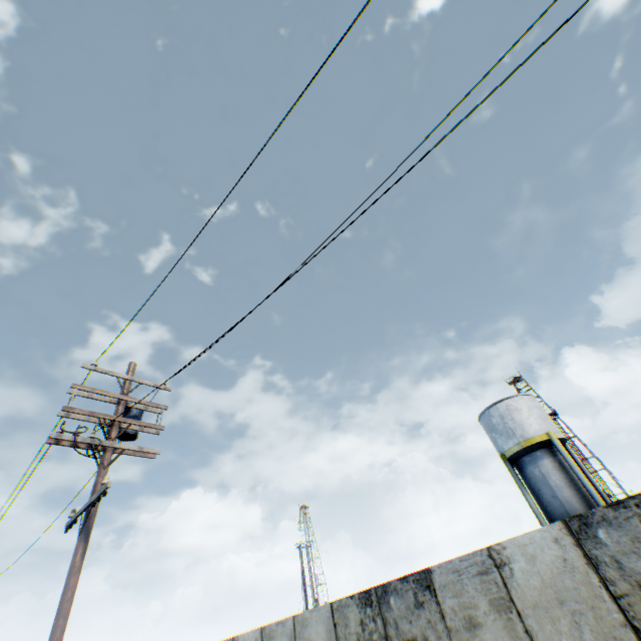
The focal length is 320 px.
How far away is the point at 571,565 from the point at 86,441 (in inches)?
366

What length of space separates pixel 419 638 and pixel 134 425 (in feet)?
24.9

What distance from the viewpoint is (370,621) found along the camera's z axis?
6020 mm

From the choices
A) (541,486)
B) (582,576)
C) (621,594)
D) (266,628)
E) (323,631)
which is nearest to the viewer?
(621,594)

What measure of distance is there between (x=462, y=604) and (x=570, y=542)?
6.51ft

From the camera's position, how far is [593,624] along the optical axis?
409cm

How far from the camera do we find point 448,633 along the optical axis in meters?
5.11

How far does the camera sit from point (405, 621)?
561 centimetres

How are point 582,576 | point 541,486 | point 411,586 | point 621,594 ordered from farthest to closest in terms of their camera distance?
1. point 541,486
2. point 411,586
3. point 582,576
4. point 621,594

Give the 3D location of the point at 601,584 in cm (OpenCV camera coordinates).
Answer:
(367, 344, 418)

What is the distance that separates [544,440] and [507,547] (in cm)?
1870

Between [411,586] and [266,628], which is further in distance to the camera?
[266,628]

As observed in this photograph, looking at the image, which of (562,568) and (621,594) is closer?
(621,594)

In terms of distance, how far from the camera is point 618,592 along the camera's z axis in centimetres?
405

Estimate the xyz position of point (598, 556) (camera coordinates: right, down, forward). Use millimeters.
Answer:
(3726, 3162, 4297)

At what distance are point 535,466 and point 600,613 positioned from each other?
18955 mm

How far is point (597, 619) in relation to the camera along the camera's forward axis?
4.09 metres

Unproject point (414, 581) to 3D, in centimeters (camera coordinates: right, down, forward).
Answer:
(168, 469, 576)

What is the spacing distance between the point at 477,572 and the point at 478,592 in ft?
0.84

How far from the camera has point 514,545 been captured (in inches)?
196

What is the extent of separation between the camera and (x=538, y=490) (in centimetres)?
1920

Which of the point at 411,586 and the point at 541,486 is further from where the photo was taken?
the point at 541,486

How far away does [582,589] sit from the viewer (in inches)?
169
